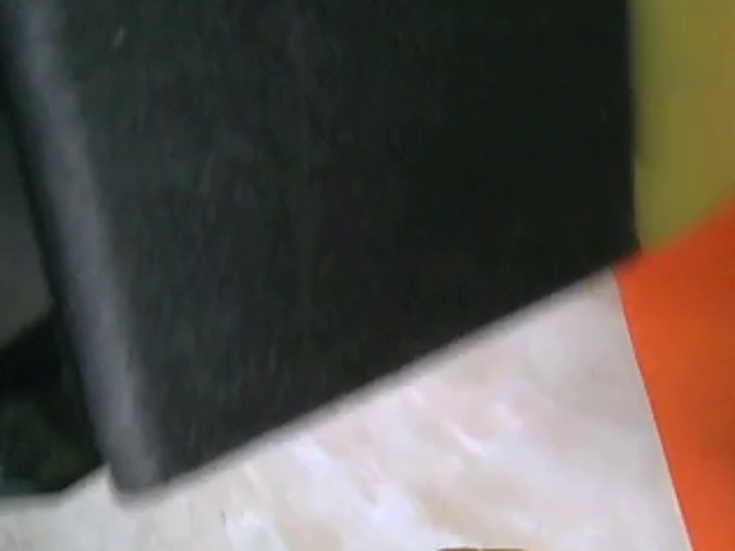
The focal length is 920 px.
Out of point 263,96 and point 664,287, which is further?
point 664,287

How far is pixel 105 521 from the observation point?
0.287 m

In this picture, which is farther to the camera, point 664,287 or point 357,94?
point 664,287

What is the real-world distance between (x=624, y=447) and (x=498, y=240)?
3.57 inches

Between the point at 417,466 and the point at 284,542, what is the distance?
0.054 m

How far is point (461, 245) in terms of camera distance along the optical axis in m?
0.046

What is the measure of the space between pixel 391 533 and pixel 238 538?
0.201 ft

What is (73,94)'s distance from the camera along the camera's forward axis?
0.042 m

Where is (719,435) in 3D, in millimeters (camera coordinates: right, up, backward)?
(46, -21, -115)

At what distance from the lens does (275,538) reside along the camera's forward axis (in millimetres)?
209

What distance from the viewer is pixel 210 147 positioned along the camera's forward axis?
1.69 inches

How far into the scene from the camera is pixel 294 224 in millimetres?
44

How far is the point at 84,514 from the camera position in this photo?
0.300 meters

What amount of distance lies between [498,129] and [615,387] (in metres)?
0.091

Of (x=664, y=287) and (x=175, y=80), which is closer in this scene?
(x=175, y=80)

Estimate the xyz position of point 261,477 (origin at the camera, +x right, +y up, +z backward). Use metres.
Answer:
(-0.023, -0.045, -0.210)

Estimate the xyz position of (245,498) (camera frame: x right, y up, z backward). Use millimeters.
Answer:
(-28, -51, -217)

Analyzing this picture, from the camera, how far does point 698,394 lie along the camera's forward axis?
0.382 ft

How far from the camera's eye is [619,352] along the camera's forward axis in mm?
126
